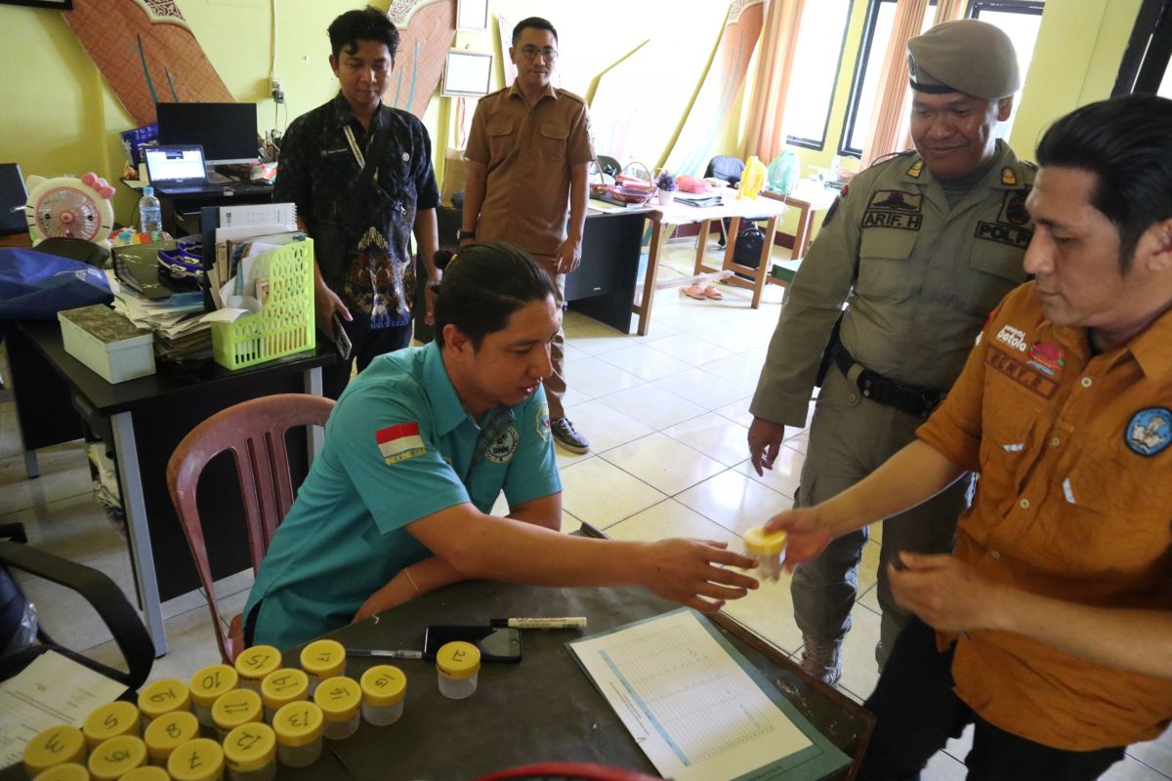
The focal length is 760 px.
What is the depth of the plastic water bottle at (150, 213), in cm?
346.7
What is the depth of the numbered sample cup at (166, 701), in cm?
89.6
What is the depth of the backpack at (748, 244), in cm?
618.8
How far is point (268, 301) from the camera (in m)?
1.988
